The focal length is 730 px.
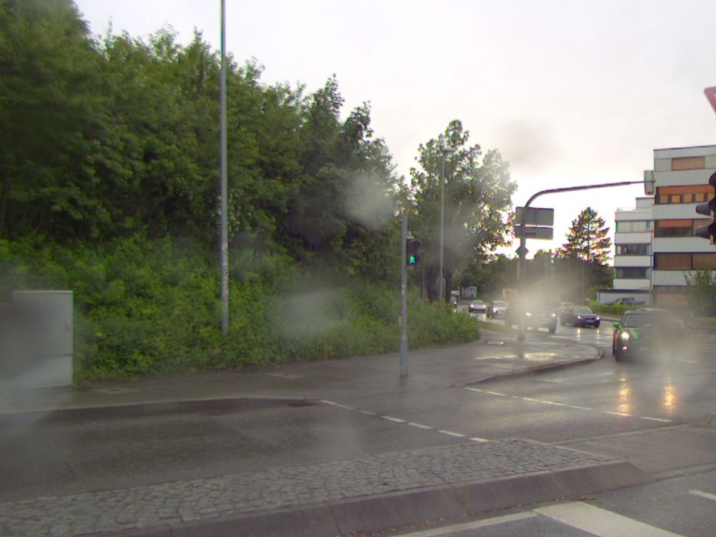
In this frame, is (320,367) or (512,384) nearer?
(512,384)

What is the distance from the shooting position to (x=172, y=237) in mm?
19980

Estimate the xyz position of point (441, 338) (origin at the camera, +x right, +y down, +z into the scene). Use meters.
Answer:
(2.75, 2.17, 23.37)

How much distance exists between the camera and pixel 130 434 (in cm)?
1359

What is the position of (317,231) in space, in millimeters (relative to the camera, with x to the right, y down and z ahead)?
(-1308, -1211, 25488)

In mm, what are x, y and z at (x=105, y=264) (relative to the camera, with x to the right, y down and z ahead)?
(-4990, -54, 15563)

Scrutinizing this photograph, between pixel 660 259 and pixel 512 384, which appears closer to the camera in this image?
pixel 512 384

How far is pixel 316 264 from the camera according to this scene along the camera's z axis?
24.6 metres

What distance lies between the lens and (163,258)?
17.3 meters

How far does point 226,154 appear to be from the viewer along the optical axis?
19.4 m

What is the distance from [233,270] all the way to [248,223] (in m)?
2.42

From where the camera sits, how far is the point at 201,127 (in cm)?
1911

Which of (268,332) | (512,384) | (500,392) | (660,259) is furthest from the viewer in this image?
(660,259)

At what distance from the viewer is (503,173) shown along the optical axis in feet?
153

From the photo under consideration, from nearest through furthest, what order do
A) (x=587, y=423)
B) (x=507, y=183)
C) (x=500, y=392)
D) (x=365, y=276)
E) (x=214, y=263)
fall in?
(x=587, y=423)
(x=500, y=392)
(x=214, y=263)
(x=365, y=276)
(x=507, y=183)

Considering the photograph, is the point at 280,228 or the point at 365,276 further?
the point at 365,276

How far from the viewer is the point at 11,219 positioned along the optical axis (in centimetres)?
1607

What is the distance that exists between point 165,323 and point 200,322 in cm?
85

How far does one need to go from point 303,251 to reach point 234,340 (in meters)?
8.34

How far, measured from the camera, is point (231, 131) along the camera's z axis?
63.3 feet

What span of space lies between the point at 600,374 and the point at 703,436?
24.0ft

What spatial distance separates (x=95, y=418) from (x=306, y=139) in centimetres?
1443

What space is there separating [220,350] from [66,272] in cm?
315
